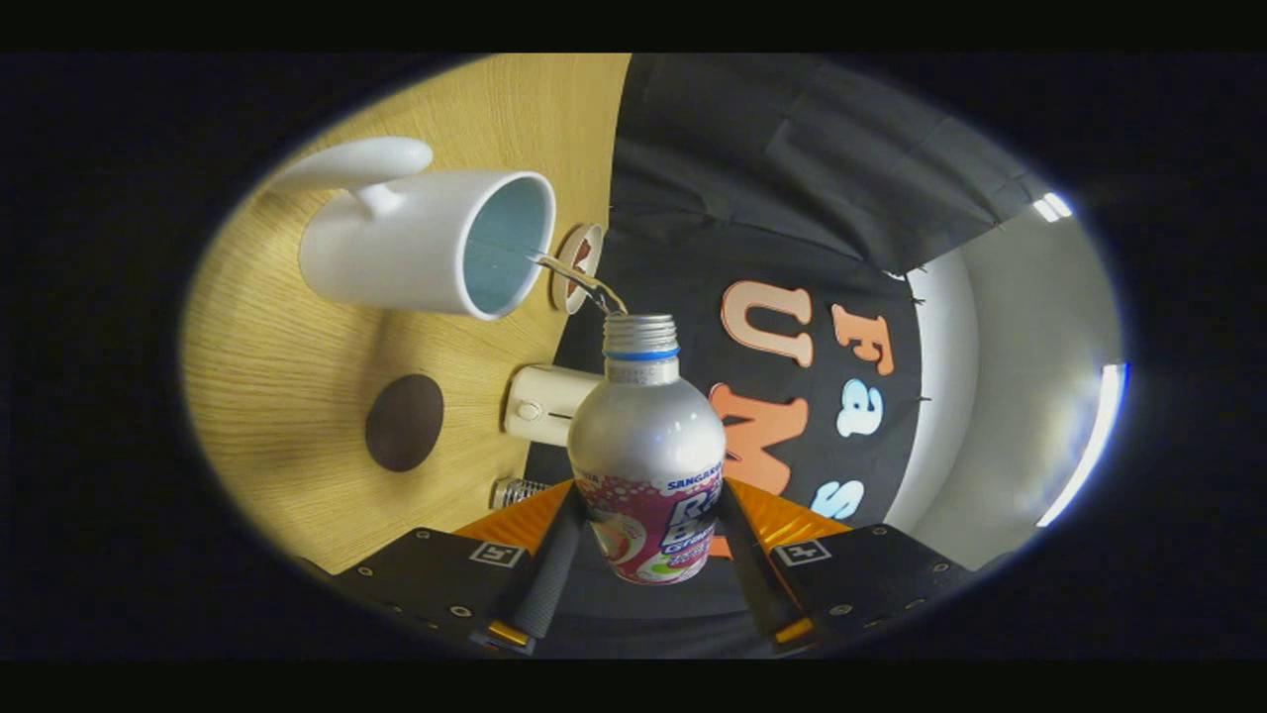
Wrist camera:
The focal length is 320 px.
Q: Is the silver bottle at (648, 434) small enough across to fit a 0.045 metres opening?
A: no
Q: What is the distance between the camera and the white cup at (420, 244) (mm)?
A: That's 96 millimetres.
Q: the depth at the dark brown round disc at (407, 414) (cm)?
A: Maybe 22.4 centimetres.
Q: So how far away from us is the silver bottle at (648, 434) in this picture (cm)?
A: Looks like 10.5 centimetres.
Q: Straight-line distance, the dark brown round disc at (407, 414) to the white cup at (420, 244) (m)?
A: ~0.199 metres
